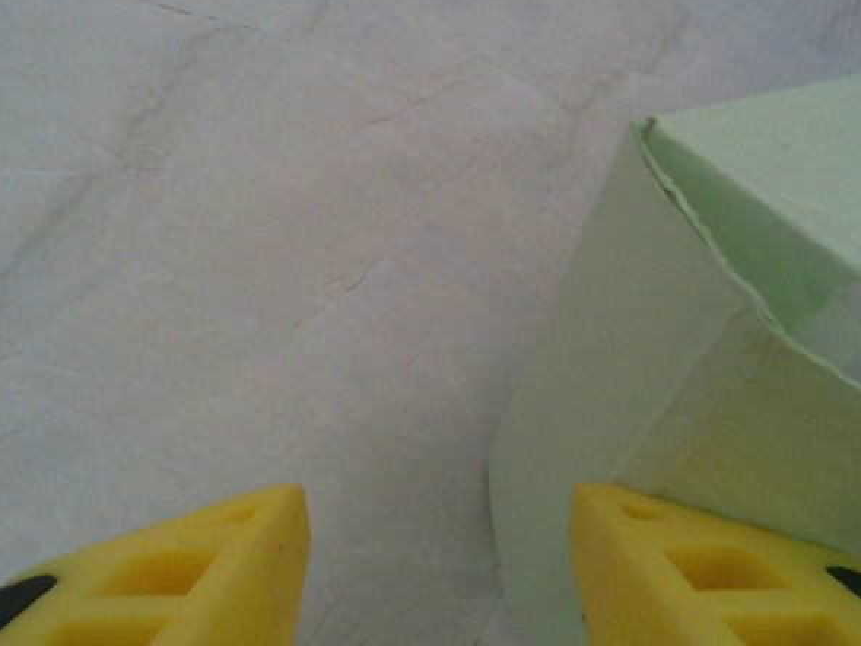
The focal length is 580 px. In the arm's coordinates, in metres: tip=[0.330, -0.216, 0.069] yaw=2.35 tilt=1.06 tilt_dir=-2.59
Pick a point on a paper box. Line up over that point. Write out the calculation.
Paper box: at (683, 382)
Going straight down, the gripper lands at: (359, 557)
Gap right in the picture ≈ 0.019 m
Gap up in the picture ≈ 0.009 m
Picture right, in the arm's axes = (cos(yaw), sin(yaw)) = (cos(2.35), sin(2.35)) = (-0.703, 0.711)
Picture up, in the arm's axes = (-sin(yaw), cos(yaw)) = (-0.711, -0.703)
Move = gap right × picture right + gap up × picture up = 0.019 × (-0.703, 0.711) + 0.009 × (-0.711, -0.703) = (-0.020, 0.007) m
Target = tip + move = (0.330, -0.216) + (-0.020, 0.007) = (0.310, -0.209) m
Distance to move = √((-0.020)² + 0.007²) = 0.021 m
Lined up before the move (within 0.02 m)? 0.021 ≥ 0.02, so no
